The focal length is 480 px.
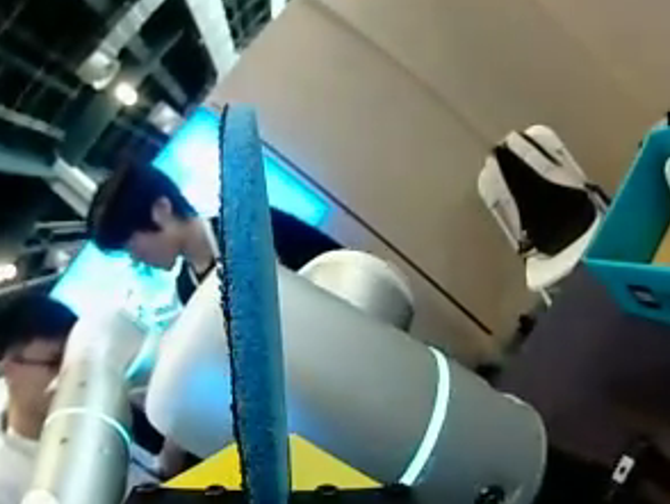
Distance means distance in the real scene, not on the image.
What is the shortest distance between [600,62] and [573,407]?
2125 mm

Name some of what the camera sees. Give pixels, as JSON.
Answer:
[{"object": "insole", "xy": [247, 386]}]

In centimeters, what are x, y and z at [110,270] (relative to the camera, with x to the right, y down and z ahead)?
(-84.4, 6.7, 167.5)

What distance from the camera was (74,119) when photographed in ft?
21.69

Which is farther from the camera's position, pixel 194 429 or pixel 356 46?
pixel 356 46

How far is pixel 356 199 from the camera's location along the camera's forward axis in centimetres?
201.9

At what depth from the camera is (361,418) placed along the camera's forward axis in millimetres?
183

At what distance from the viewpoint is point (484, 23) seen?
200.3cm

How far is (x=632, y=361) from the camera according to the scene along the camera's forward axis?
0.64 meters

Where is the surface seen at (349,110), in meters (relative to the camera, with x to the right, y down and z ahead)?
(0.071, -0.597, 1.979)

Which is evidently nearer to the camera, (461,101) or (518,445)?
(518,445)

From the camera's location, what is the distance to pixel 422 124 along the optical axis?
2018 millimetres

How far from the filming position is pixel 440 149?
203.7 cm

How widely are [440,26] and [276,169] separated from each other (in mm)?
1017

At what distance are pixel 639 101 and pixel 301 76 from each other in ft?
5.96

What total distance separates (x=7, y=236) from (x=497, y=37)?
7628 mm

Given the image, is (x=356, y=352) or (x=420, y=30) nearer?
(x=356, y=352)

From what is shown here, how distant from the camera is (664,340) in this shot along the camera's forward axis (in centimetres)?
59.8
